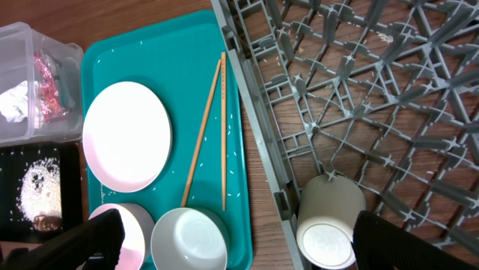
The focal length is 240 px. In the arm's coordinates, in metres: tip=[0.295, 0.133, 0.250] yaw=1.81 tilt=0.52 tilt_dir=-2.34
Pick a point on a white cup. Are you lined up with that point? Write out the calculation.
White cup: pixel (330, 229)
Spot straight below the gripper: (292, 161)
Error right in the picture ≈ 0.043 m
Error up in the picture ≈ -0.050 m
Picture right, in the arm's axes = (cos(yaw), sin(yaw)) = (cos(1.81), sin(1.81)) = (-0.237, 0.972)
Picture up, in the arm's axes = (-sin(yaw), cos(yaw)) = (-0.972, -0.237)
Move = error right * picture right + error up * picture up = 0.043 * (-0.237, 0.972) + (-0.050) * (-0.972, -0.237) = (0.038, 0.054) m
New position = tip + move = (0.295, 0.133) + (0.038, 0.054) = (0.333, 0.187) m
Distance to move = sqrt(0.038^2 + 0.054^2) = 0.066 m
Lined up (within 0.02 m)? 0.066 >= 0.02, so no
